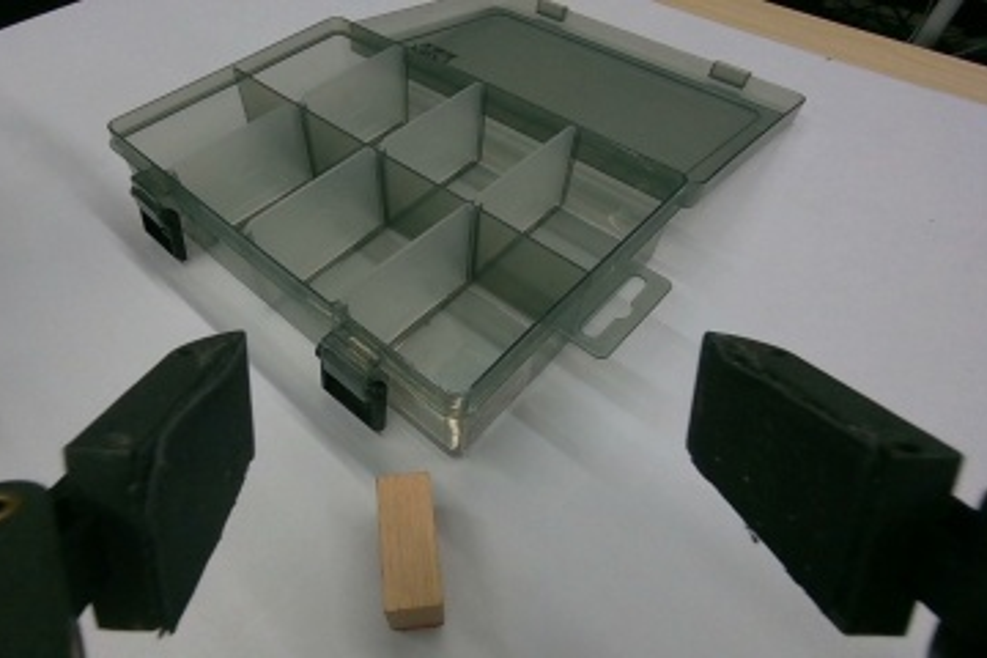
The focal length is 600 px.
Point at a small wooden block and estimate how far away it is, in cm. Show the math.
Location: (409, 546)
Edge pixels: (383, 554), (438, 548)
Span in pixels = √((438 - 383)² + (554 - 548)²) = 55 px
Real span ≈ 1.4 cm
Distance = focal length × real span / span in pixels = 600 × 1.4 / 55 = 15.3 cm
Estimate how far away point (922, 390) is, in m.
0.21
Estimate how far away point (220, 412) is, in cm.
8.1
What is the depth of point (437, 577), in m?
0.15
